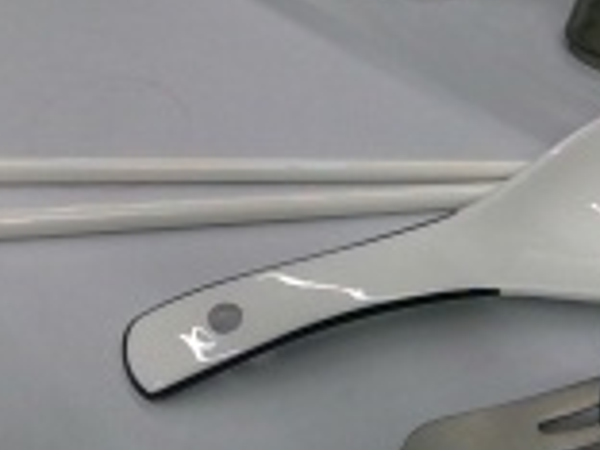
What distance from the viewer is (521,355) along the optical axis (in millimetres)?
168

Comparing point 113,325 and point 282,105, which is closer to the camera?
point 113,325

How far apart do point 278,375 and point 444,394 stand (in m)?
0.03

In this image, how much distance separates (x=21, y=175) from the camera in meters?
0.19

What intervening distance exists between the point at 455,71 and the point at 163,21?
76 mm

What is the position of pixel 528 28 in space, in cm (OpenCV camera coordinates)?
(5.6, -5.0, 22.6)

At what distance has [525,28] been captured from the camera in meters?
0.23

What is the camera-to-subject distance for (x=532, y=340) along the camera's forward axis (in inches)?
6.69

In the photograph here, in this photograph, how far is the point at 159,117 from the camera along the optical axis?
202mm

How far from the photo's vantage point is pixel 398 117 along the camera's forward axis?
0.673ft

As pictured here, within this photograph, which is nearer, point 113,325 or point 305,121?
point 113,325

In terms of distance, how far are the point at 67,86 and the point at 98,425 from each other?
0.309 feet

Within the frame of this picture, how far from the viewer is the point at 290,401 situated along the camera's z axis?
0.16 m

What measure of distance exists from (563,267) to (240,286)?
0.206 feet

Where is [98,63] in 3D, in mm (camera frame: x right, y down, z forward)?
(-53, -43, 213)

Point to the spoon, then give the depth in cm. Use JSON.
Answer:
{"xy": [532, 232], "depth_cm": 18.3}

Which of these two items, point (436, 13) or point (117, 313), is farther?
point (436, 13)

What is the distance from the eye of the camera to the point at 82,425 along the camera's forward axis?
152mm
